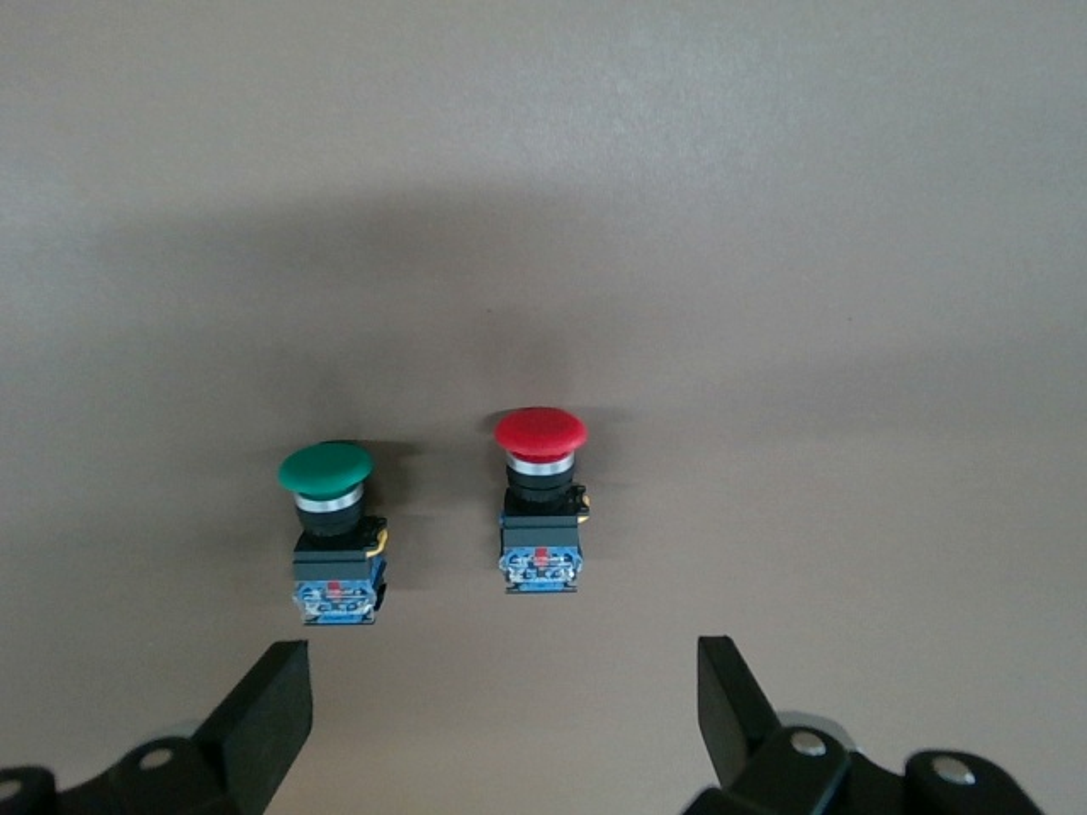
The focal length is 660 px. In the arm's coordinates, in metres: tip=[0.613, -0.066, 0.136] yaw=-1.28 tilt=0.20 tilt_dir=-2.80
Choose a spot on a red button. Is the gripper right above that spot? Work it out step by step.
Red button: pixel (540, 500)
Where the gripper would land: (515, 465)
Offset right in the image ~ 0.011 m
Offset up in the image ~ -0.016 m
Image right, in the arm's axes = (cos(yaw), sin(yaw)) = (cos(-1.28), sin(-1.28)) = (0.287, -0.958)
Image up, in the arm's axes = (-sin(yaw), cos(yaw)) = (0.958, 0.287)
Move = offset right * image right + offset up * image up = 0.011 * (0.287, -0.958) + (-0.016) * (0.958, 0.287) = (-0.012, -0.015) m
New position = tip + move = (0.613, -0.066) + (-0.012, -0.015) = (0.601, -0.081) m
Distance to move = sqrt((-0.012)**2 + (-0.015)**2) = 0.019 m
Lined up (within 0.02 m)? 0.019 < 0.02, so yes
